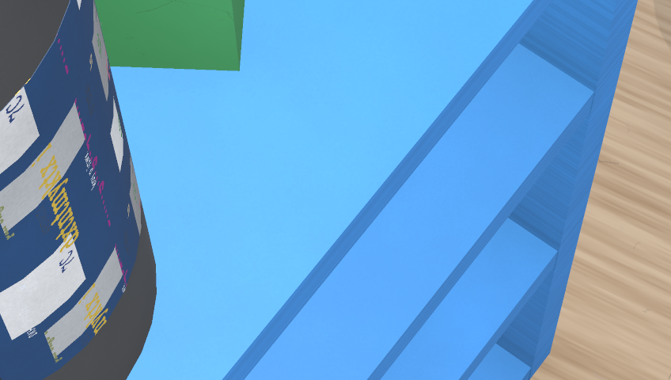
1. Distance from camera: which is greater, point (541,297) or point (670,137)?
point (670,137)
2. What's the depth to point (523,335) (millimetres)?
886
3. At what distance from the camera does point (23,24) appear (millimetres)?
333
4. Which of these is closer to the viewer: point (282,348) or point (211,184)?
point (211,184)
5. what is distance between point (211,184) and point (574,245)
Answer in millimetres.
330
